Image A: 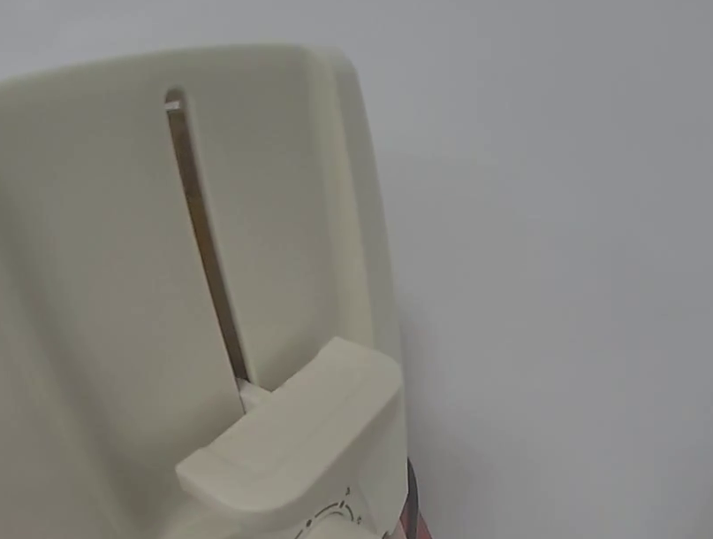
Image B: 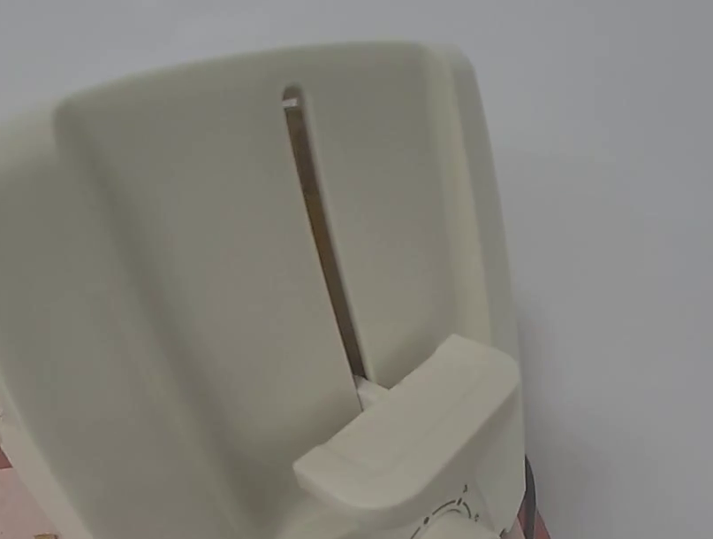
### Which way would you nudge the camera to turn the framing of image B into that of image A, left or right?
right

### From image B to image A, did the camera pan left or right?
right

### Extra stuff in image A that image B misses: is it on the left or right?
right

